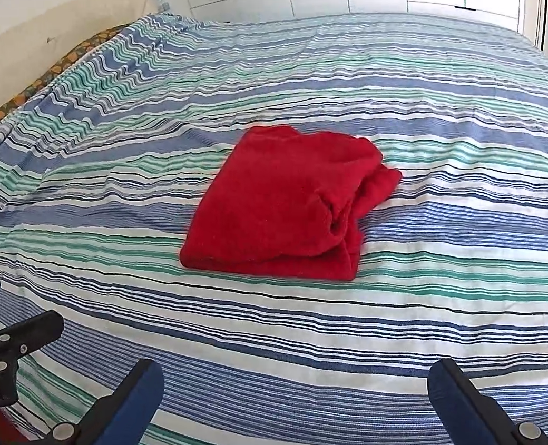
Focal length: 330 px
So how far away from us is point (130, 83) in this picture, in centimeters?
93.4 centimeters.
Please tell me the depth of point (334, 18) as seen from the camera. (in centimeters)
118.1 centimeters.
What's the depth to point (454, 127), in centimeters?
41.5 centimeters.
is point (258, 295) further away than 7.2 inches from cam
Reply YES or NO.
YES.
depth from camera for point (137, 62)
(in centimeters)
100.8 centimeters.
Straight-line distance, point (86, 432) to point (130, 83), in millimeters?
1100 millimeters.
